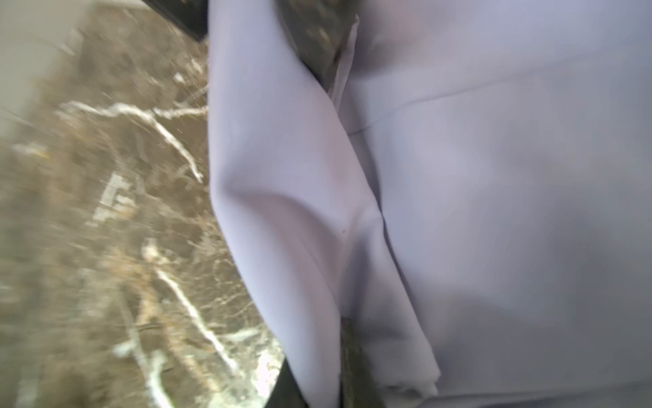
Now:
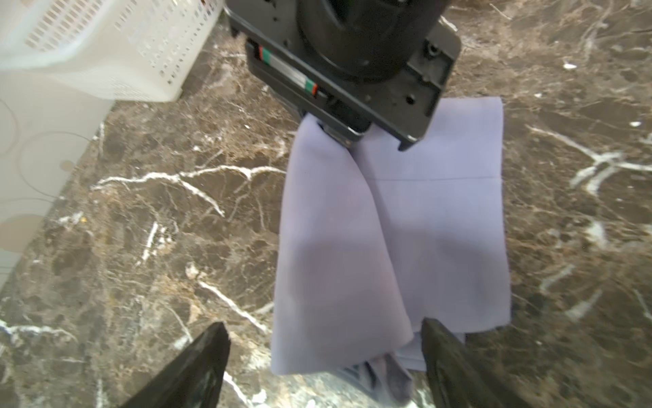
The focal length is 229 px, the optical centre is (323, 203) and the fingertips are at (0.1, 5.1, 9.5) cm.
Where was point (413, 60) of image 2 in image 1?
out of view
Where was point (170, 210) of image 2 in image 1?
[135, 160]
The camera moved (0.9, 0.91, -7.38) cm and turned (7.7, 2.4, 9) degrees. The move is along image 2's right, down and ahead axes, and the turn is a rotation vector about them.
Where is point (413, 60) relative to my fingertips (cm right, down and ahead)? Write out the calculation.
Match in image 1: out of view, so can't triangulate
Depth: about 11.2 cm
Right of the camera: about 4.4 cm
Down from the camera: about -6.5 cm
Offset = (right, down, depth) - fingertips = (4.4, -6.5, 11.2) - (0.1, 5.1, 9.5) = (4.3, -11.6, 1.7) cm
Between the fingers? no
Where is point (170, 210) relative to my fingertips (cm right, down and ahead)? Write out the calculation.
Match in image 1: (135, 160)
Lens distortion: small
Corrected for the turn = (135, 160) rotated by (-7.7, -2.4, -9) degrees = (118, 222)
Disparity in x = 118 - 170 = -52 px
Pixels from centre = 118 - 323 = -205 px
Depth = (focal length * move right - pixels from centre * move ahead) / disparity = (229 * 0.9 - (-205) * (-7.38)) / (-52) = (206.1 - 1512.9) / (-52) = -1306.8 / (-52) = 25.1 cm
Right of the camera = (x - centre x) * depth / focal length = (170 - 323) * 25.1 / 229 = -16.8 cm
Down from the camera = (y - centre y) * depth / focal length = (210 - 203) * 25.1 / 229 = 0.8 cm
Offset = (right, down, depth) - fingertips = (-16.8, 0.8, 25.1) - (0.1, 5.1, 9.5) = (-16.9, -4.3, 15.6) cm
Between the fingers? no
